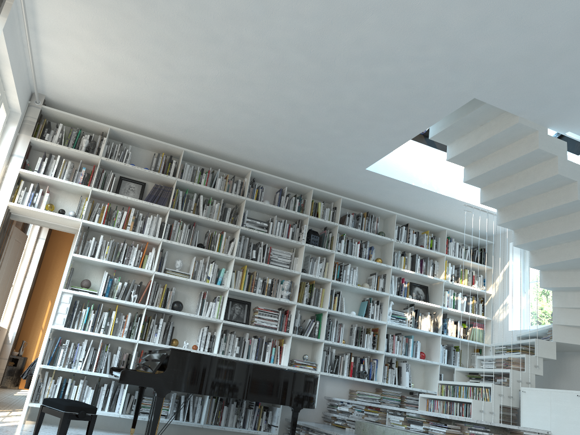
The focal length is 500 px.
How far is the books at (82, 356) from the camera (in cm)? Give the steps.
Endpoints: (86, 339), (78, 370)
Physical size ≈ 32.3 cm
Size in the image = sqrt((86 - 78)^2 + (370 - 339)^2) = 32 px
Depth = focal length * physical size / size in the image = 500 * 32.3 / 32 = 504.7 cm
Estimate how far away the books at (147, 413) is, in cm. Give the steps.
Endpoints: (139, 414), (167, 414)
Physical size ≈ 29.8 cm
Size in the image = 167 - 139 = 28 px
Depth = focal length * physical size / size in the image = 500 * 29.8 / 28 = 532.1 cm
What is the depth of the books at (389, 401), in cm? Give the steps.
Endpoints: (380, 400), (400, 400)
Physical size ≈ 24.9 cm
Size in the image = 400 - 380 = 20 px
Depth = focal length * physical size / size in the image = 500 * 24.9 / 20 = 622.5 cm
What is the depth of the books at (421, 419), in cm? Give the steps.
Endpoints: (406, 420), (440, 422)
Physical size ≈ 31.0 cm
Size in the image = sqrt((440 - 406)^2 + (422 - 420)^2) = 34 px
Depth = focal length * physical size / size in the image = 500 * 31.0 / 34 = 455.9 cm
